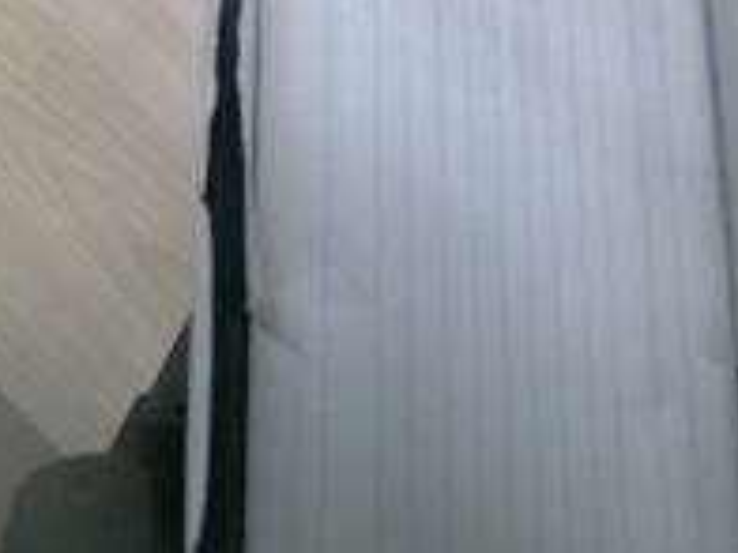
Find the depth of point [348, 246]. Use cm. Return JSON. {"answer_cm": 7.2}
how far is it point [359, 532] to point [92, 35]
Use cm. Return JSON. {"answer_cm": 27.2}
I want to know how far point [92, 35] is from the camera. Use cm. Return JSON. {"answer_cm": 29.6}
Point [359, 532] — depth, in cm? Return JSON. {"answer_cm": 6.7}
How far is point [540, 9] from point [340, 122], in cm? Return JSON. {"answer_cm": 2.2}
Along the camera's viewing axis, how much farther is point [163, 129] than point [340, 122], in cm? Return JSON. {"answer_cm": 21.7}
